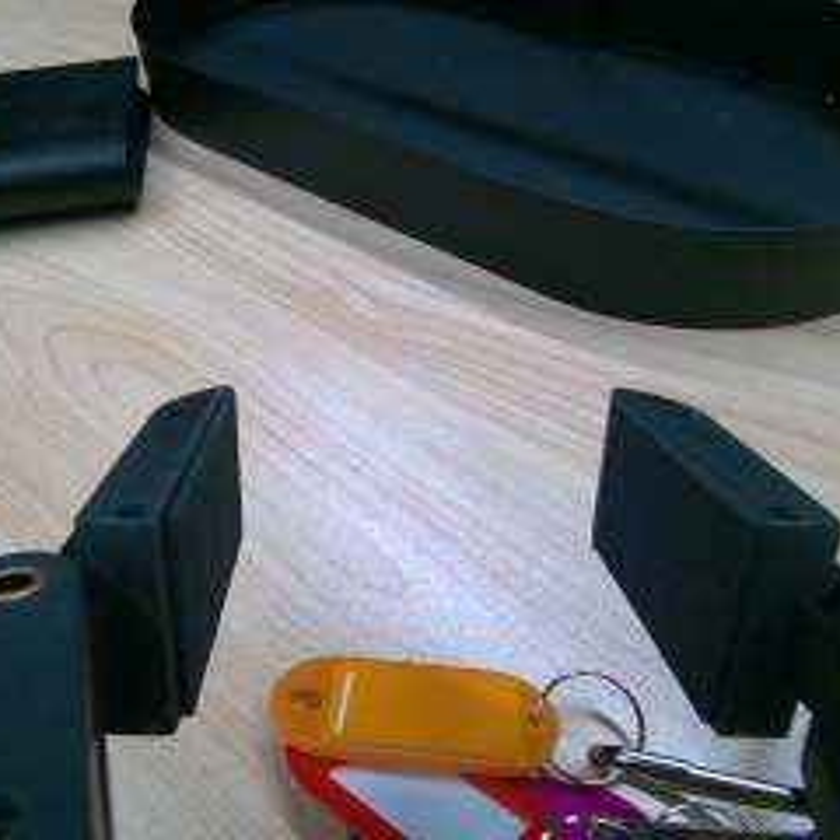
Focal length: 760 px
quick one: does the orange tag move right or left to get to the black oval tray near (691, 162)? -> right
Which is it in the photo: is the black oval tray near (691, 162) up or down from the orange tag? -> up
would the black oval tray near (691, 162) travel farther from the camera or closer to it on its way to the orange tag? -> closer
